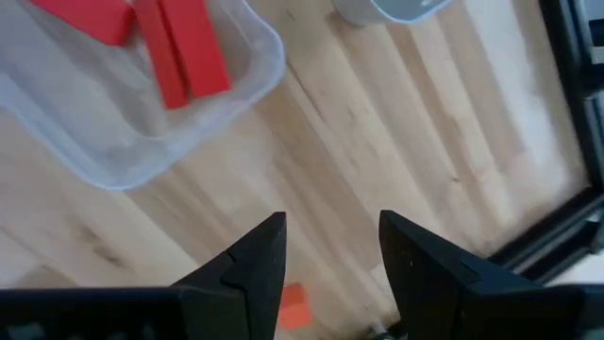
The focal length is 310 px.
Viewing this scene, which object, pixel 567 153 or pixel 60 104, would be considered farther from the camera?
pixel 567 153

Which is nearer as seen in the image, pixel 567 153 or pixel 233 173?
pixel 233 173

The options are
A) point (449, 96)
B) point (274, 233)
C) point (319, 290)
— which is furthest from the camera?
point (319, 290)

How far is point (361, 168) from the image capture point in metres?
0.30

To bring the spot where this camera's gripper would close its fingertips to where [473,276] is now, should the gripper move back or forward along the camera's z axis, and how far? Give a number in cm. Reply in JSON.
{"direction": "back", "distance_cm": 4.8}

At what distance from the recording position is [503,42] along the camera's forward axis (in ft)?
0.95

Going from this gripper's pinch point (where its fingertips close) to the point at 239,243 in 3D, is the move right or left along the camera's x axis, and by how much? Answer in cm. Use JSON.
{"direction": "left", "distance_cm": 2.8}

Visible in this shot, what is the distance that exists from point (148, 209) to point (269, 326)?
0.23 m

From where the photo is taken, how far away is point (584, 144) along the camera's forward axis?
339 mm

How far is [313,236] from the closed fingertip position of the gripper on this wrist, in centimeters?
20.6

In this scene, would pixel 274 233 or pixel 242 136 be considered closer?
pixel 274 233

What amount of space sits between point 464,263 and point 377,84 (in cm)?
23.4

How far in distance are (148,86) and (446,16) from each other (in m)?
0.26

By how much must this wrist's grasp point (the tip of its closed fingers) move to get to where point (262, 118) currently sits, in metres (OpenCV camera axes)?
(-0.049, -0.064, 0.155)

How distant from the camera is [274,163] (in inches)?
10.96

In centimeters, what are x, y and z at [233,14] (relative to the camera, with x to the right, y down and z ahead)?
(-5.8, -12.1, 23.6)

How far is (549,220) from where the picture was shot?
1.200ft

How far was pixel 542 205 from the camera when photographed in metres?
0.36

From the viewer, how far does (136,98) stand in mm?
238

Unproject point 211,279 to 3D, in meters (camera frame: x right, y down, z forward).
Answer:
(-0.019, 0.022, 0.061)

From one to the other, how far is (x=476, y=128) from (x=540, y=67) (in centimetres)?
8.8

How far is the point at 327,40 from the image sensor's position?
0.843 feet

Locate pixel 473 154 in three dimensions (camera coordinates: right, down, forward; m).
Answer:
(0.175, -0.017, 0.322)

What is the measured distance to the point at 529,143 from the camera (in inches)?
13.11

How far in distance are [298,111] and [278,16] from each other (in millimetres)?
78

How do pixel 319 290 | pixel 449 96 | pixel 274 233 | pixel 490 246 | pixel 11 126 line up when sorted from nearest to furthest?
pixel 274 233, pixel 11 126, pixel 449 96, pixel 319 290, pixel 490 246

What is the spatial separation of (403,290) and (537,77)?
33.2 cm
